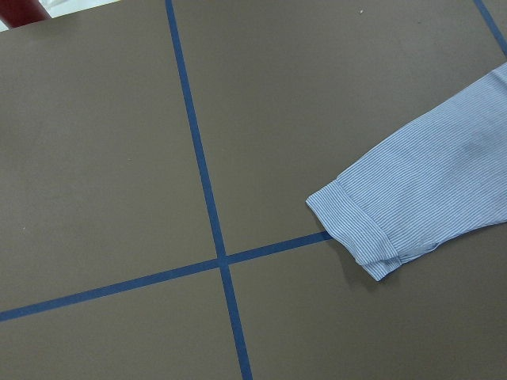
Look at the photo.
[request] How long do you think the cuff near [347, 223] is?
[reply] roughly 11.3 centimetres
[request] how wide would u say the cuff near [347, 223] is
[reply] roughly 4.1 centimetres
